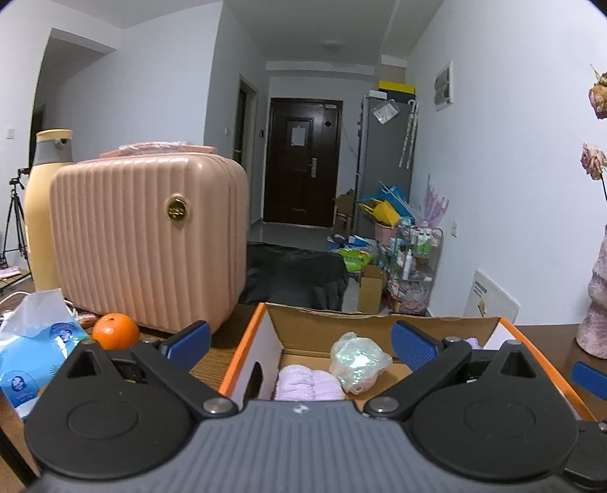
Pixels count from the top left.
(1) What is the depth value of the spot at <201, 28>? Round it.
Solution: About 199 centimeters.
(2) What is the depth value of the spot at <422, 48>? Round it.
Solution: About 210 centimeters.
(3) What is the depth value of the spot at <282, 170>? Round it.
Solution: About 451 centimeters.
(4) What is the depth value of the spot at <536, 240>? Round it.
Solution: About 80 centimeters.
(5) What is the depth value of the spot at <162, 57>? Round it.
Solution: About 209 centimeters.
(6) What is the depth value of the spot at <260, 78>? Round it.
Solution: About 361 centimeters.
